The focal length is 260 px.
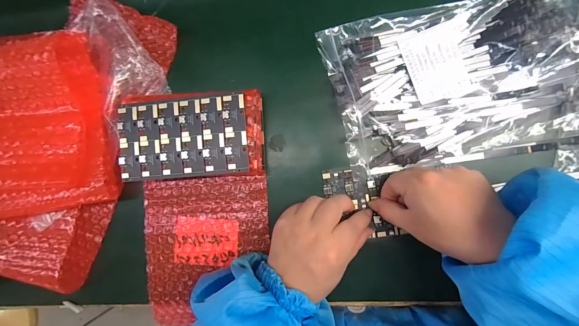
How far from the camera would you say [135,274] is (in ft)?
1.018

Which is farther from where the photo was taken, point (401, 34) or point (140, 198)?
point (140, 198)

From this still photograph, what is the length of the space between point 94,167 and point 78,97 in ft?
0.245

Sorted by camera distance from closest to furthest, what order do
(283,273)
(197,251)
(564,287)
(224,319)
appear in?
(564,287), (224,319), (283,273), (197,251)

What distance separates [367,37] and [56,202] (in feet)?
1.211

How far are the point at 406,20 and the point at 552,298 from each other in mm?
251

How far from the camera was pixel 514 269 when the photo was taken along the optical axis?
0.154m

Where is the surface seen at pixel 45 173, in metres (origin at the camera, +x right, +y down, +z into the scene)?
(-0.253, 0.011, 0.272)

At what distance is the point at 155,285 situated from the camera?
0.955 feet

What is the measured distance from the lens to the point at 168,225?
0.963 feet

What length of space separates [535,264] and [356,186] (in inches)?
5.77

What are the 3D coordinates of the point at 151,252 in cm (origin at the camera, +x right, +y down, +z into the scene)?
(-15.3, 9.9, 29.2)

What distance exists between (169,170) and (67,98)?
13.5 centimetres

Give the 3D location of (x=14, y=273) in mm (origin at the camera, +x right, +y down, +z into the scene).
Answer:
(-298, 120, 283)

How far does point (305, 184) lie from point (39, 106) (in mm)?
300

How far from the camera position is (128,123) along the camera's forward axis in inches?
10.61

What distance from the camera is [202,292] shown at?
0.757 feet

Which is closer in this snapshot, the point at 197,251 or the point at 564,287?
the point at 564,287

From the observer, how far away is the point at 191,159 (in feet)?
0.860

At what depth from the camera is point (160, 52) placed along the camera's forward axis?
30.0cm

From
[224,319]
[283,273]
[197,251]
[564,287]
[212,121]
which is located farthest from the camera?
[197,251]

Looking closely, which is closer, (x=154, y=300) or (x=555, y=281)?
(x=555, y=281)

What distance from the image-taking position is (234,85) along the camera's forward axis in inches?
11.47
